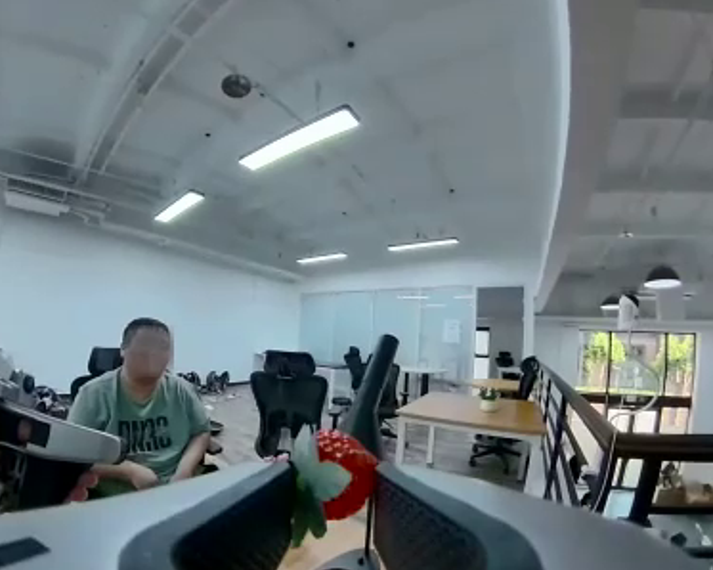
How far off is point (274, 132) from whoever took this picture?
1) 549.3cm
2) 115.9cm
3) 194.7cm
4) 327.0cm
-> 4) 327.0cm
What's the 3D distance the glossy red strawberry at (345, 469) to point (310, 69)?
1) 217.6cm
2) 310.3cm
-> 2) 310.3cm
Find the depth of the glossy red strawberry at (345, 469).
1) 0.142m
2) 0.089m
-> 2) 0.089m
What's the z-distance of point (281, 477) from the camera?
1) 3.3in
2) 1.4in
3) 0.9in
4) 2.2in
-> 1) 3.3in
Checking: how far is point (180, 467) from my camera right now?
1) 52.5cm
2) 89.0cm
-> 2) 89.0cm
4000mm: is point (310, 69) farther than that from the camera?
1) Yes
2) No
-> 2) No
